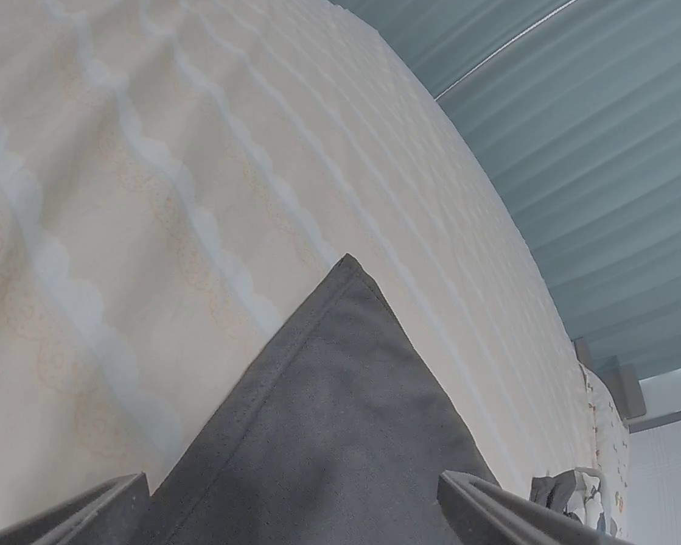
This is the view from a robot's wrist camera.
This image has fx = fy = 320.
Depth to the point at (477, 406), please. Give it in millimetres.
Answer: Around 294 mm.
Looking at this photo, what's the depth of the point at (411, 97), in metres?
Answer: Around 0.727 m.
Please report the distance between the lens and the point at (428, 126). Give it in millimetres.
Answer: Around 680 mm.
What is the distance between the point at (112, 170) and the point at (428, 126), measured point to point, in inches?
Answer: Around 26.9 in.
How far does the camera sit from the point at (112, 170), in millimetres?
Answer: Around 130 mm.
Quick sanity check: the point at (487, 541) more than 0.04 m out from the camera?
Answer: Yes.
